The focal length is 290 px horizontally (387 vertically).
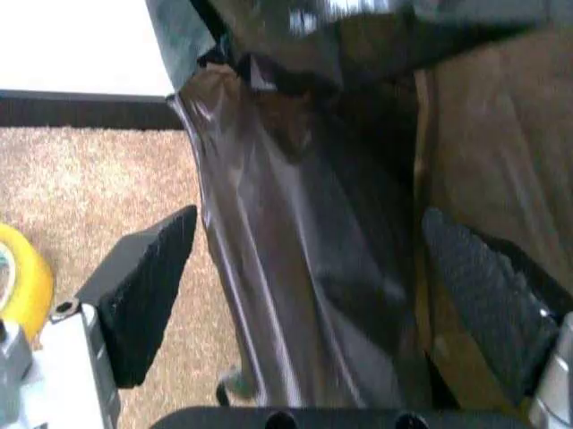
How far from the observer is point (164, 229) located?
0.328 feet

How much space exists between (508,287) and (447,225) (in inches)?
1.13

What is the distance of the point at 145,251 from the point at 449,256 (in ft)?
0.345

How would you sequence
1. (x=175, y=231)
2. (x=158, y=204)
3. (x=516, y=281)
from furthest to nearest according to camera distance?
(x=158, y=204) → (x=175, y=231) → (x=516, y=281)

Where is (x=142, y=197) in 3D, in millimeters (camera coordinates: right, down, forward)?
(-214, -22, 430)

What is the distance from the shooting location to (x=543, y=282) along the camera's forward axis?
0.266 feet

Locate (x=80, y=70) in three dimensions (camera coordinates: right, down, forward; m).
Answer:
(-0.282, -0.152, 0.392)

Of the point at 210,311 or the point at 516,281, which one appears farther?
the point at 210,311

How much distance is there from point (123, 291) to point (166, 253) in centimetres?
2.4

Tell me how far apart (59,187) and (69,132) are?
7.6cm

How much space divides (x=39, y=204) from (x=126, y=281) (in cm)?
43.1

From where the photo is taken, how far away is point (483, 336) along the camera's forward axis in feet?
0.301

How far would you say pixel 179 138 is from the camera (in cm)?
47.7

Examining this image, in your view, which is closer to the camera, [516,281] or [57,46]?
[516,281]

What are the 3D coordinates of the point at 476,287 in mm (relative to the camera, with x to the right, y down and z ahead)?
(62, 17, 95)

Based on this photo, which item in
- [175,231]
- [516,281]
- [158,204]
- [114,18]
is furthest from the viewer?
[158,204]

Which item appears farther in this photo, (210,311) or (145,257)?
(210,311)

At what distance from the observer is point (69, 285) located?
0.362 meters

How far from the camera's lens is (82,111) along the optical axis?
432 millimetres

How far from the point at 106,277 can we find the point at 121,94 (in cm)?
42.8

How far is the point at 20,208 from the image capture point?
38.3 centimetres

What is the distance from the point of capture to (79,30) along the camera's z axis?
358 millimetres

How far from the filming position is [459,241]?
0.335ft
